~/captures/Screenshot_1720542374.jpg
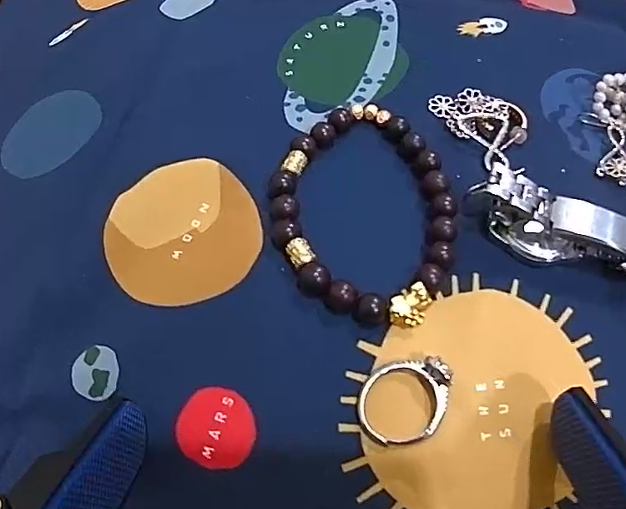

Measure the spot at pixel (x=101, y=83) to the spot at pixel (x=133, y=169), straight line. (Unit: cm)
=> 5.0 cm.
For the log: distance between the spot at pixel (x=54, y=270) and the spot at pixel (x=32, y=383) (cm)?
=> 3.4 cm.
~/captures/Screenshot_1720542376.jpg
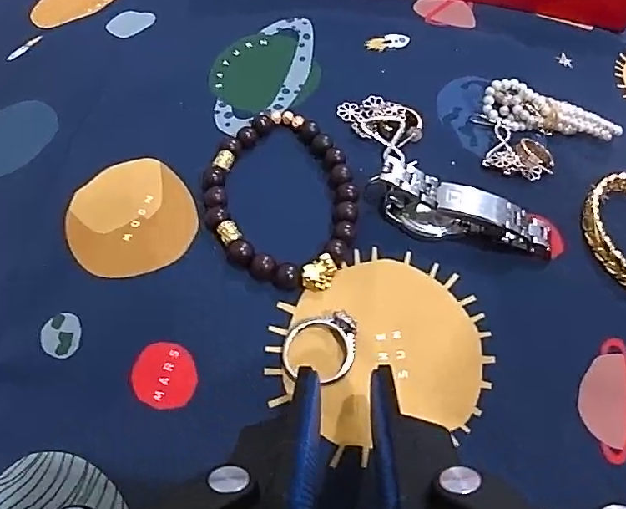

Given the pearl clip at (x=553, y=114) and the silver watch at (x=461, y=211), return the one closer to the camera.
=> The silver watch.
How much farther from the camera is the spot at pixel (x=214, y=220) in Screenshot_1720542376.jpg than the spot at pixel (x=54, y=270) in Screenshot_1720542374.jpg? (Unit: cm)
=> 2.8 cm.
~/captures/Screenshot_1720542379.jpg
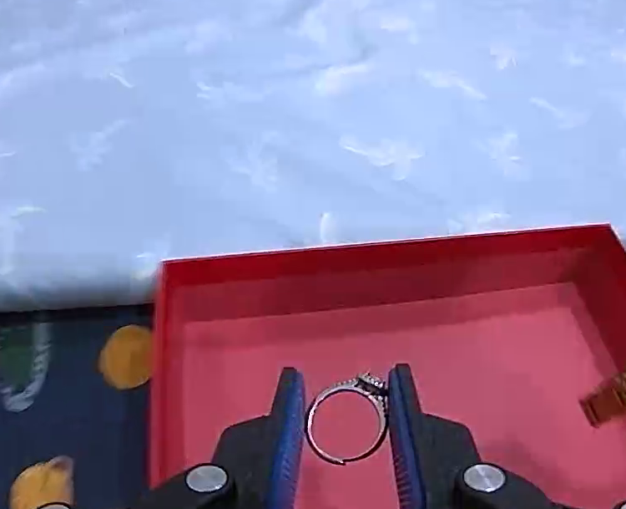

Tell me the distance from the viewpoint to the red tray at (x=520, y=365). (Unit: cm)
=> 24.9 cm.
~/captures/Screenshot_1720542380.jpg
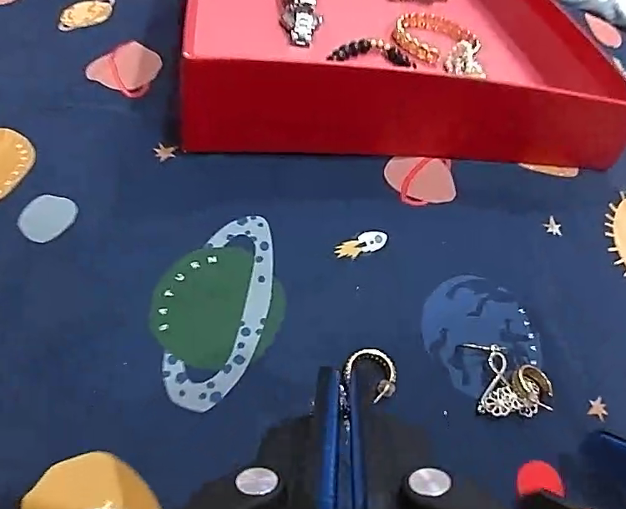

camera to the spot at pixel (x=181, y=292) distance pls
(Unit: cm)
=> 17.6 cm.
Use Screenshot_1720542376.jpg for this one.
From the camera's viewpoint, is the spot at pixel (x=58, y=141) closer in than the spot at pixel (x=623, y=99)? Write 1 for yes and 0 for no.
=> 1
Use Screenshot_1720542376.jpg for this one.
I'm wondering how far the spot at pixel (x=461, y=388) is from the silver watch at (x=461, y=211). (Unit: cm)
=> 5.7 cm.
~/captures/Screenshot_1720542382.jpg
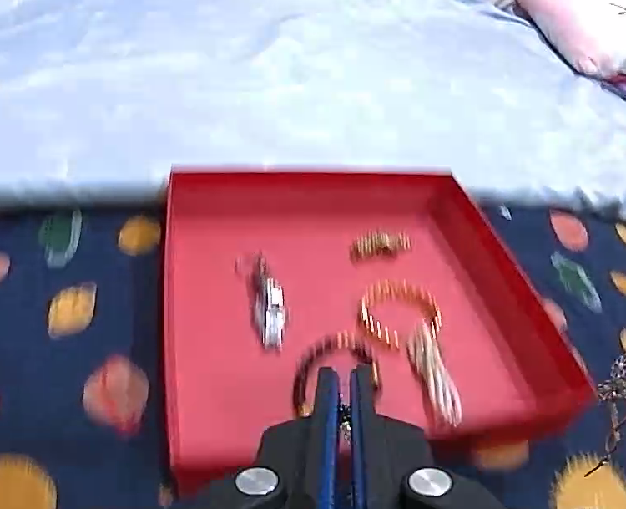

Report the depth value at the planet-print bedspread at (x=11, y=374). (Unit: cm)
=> 27.8 cm.
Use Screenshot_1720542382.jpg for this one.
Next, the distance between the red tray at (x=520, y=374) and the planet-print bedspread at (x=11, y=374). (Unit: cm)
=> 34.1 cm.
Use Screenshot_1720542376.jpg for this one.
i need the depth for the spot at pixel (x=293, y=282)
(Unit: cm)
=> 15.5 cm.
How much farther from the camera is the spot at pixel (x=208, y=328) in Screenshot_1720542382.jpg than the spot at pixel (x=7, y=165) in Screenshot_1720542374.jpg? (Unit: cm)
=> 17.3 cm.
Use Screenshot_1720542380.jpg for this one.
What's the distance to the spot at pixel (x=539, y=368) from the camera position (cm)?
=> 18.2 cm.
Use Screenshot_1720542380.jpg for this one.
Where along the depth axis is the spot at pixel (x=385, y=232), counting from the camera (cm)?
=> 20.8 cm.
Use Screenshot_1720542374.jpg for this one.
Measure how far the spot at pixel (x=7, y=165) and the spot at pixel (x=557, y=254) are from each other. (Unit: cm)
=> 18.1 cm.
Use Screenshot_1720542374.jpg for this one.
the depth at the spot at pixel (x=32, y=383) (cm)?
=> 11.8 cm.
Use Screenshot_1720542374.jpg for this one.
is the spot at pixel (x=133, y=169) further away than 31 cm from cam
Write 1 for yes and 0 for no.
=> 0
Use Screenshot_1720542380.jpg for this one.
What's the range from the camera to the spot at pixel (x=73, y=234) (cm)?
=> 18.2 cm.
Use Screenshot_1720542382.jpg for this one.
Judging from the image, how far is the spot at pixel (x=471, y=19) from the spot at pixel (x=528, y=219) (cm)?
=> 71.2 cm.
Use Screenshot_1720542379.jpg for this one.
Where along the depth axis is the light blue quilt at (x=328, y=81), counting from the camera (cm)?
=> 35.4 cm.
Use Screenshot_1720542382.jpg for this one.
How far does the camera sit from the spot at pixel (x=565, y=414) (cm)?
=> 26.6 cm.
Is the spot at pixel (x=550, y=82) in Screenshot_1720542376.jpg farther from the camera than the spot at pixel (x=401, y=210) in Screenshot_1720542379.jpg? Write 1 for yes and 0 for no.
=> 0
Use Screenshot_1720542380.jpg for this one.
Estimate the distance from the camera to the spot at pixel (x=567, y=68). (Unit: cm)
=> 29.0 cm.
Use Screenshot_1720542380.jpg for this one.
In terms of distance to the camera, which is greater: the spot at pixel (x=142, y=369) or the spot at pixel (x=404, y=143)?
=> The spot at pixel (x=404, y=143).
